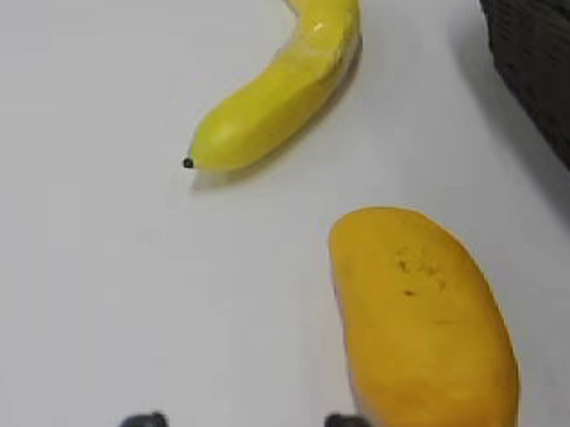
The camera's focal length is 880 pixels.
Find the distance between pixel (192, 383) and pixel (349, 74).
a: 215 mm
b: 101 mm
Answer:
a
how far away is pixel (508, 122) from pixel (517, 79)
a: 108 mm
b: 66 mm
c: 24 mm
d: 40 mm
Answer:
c
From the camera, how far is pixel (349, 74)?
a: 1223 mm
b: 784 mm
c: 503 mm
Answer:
c
